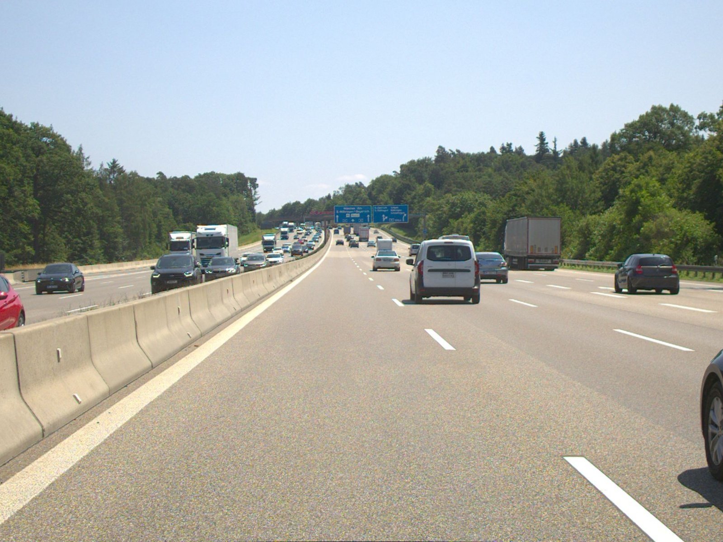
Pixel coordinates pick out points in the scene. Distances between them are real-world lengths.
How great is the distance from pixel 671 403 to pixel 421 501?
6510mm

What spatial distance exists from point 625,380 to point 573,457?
679 centimetres

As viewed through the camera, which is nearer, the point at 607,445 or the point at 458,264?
the point at 607,445

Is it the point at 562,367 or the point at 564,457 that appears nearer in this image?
the point at 564,457

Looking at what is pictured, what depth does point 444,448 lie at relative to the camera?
1163cm

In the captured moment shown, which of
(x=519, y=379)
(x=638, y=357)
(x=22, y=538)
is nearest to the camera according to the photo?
(x=22, y=538)

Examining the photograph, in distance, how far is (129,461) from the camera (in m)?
10.8

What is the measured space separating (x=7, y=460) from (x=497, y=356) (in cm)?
1209

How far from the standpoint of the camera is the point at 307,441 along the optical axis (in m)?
12.1

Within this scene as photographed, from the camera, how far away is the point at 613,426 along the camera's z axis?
13229 millimetres

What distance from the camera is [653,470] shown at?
10.6 m

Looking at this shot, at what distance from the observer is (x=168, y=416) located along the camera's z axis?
13682mm

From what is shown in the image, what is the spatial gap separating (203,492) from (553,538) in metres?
2.43

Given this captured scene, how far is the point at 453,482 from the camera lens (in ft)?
32.8

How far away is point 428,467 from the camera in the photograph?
10.7m

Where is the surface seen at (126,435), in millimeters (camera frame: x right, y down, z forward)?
(-1862, 1293, 12241)

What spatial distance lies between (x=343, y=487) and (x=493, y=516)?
4.90ft

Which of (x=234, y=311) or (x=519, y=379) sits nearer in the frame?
(x=519, y=379)

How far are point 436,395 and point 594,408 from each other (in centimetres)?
174

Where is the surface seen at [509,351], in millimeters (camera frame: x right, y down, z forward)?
(2181, 1178, 22916)

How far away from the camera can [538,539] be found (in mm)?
8006

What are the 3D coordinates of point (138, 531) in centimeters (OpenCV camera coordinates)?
(-118, 137, 819)

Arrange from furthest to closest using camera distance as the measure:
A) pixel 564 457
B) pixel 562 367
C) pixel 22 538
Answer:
pixel 562 367
pixel 564 457
pixel 22 538
